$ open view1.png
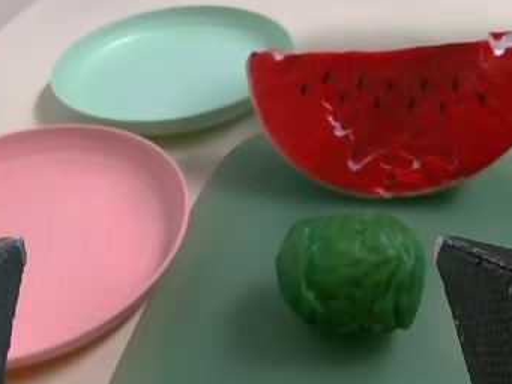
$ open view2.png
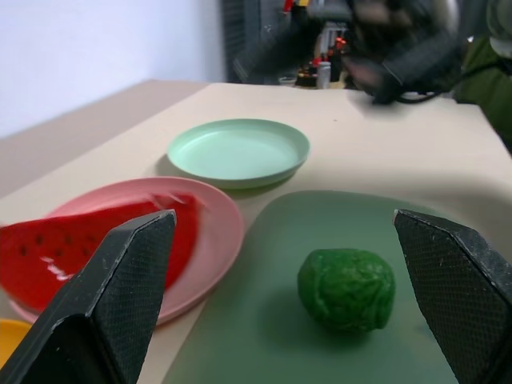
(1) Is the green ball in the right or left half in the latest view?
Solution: right
